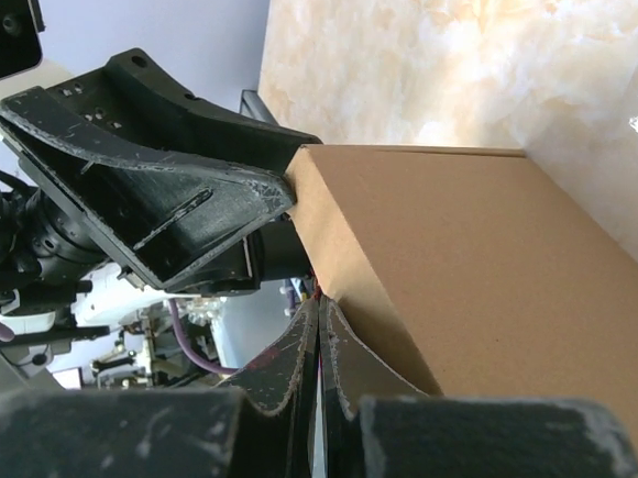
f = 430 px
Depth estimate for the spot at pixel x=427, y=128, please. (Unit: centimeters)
I'd say 29.7 cm.
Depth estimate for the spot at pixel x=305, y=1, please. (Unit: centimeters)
The camera is 44.8 cm from the spot at pixel x=305, y=1.
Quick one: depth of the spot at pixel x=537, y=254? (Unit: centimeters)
Maybe 16.2 cm.
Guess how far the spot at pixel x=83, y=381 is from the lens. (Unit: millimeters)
I'd estimate 3251 mm.
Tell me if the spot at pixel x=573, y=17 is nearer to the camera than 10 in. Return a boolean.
True
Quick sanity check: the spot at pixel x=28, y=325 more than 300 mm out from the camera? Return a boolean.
True
